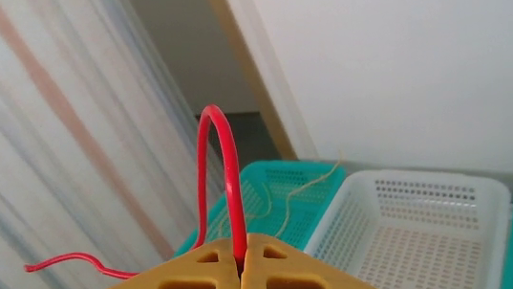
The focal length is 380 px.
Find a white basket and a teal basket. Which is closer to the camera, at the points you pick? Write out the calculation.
White basket: at (421, 235), depth ≈ 66.3 cm
Teal basket: at (279, 178), depth ≈ 88.1 cm
Depths: 66.3 < 88.1
Closer to the camera: white basket
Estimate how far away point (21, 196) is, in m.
0.736
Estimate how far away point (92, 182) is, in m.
0.841
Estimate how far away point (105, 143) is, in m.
0.869
